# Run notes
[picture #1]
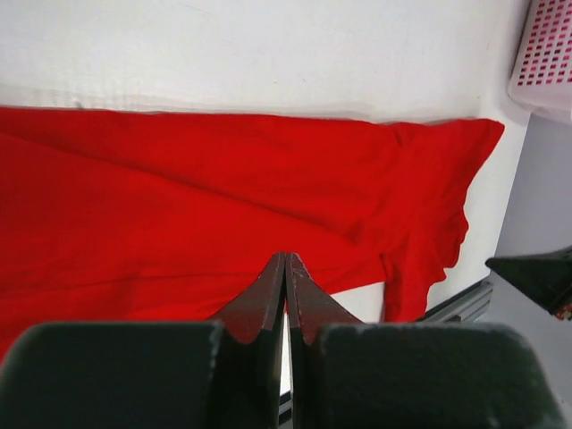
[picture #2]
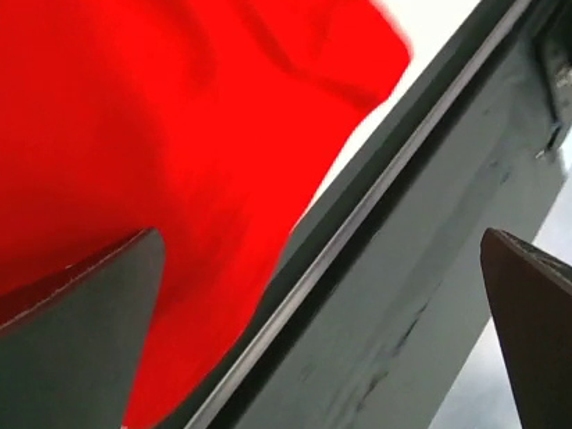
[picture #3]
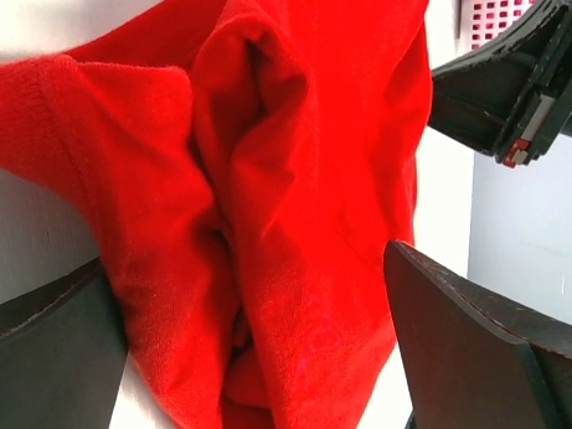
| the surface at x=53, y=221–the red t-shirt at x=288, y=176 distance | 0.063 m |
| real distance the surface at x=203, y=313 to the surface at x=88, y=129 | 0.066 m |
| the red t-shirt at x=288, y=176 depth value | 0.135 m |
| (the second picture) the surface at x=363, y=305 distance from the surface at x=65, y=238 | 0.147 m |
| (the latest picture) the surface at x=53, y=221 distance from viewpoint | 0.124 m |
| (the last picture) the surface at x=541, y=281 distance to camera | 0.835 m |
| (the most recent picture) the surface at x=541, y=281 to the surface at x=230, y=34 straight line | 0.853 m |
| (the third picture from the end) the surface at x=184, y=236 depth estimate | 0.223 m |
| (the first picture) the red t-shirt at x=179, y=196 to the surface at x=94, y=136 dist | 0.057 m |
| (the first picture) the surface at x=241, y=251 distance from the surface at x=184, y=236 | 0.047 m |
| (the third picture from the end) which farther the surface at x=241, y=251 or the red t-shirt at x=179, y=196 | The surface at x=241, y=251 |
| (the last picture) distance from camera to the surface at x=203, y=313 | 0.142 m |
